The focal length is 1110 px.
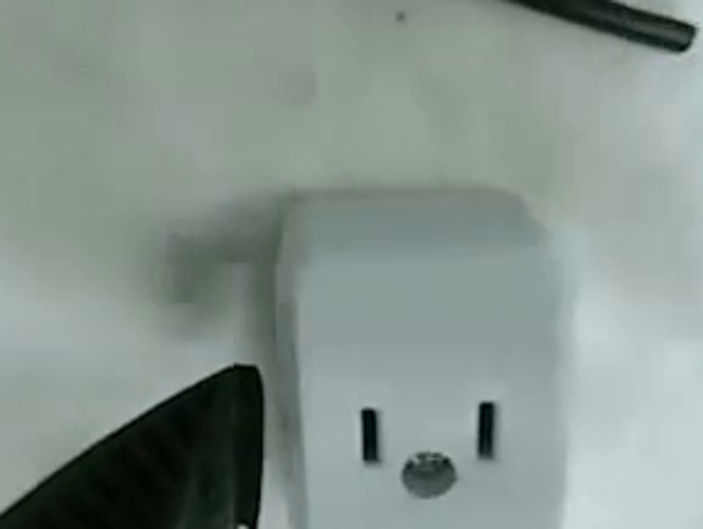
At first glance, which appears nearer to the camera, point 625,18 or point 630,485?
point 625,18

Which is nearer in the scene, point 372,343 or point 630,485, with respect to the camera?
point 372,343

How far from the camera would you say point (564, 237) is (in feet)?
0.42

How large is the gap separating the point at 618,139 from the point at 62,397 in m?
0.07

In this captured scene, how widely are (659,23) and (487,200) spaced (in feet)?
0.09

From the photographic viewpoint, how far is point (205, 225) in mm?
126

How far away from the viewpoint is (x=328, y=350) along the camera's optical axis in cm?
11.2

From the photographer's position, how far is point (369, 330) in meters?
0.11

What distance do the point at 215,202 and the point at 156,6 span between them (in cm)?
2.3

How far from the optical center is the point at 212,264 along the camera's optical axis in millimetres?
128

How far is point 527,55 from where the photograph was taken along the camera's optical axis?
121 mm

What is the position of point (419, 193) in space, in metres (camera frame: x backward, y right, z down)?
(-0.126, 0.008, -0.008)

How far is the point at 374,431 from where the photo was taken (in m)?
0.12

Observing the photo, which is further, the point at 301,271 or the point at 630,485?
the point at 630,485

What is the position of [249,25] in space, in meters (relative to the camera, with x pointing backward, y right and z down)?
(-0.118, -0.011, -0.026)

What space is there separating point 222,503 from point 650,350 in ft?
0.18

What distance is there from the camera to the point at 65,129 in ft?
0.40

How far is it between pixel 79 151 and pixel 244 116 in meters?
0.02

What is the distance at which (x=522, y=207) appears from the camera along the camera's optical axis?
0.12 metres

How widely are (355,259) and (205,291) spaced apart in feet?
0.08

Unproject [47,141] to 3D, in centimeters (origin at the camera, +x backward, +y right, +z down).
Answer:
(-12.2, -3.4, -1.4)
